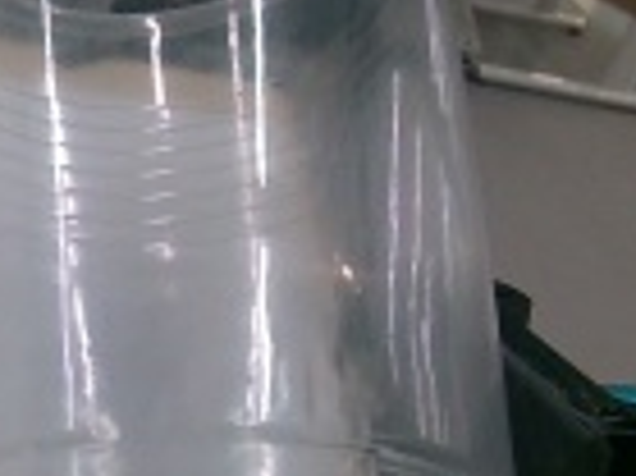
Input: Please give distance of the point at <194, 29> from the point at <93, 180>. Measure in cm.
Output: 1.6
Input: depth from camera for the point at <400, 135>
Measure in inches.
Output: 3.5
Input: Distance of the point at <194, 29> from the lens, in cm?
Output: 8.3
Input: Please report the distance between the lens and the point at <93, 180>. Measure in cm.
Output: 7.8
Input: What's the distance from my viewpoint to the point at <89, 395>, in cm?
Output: 7.2
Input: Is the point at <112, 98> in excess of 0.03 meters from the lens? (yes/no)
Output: yes
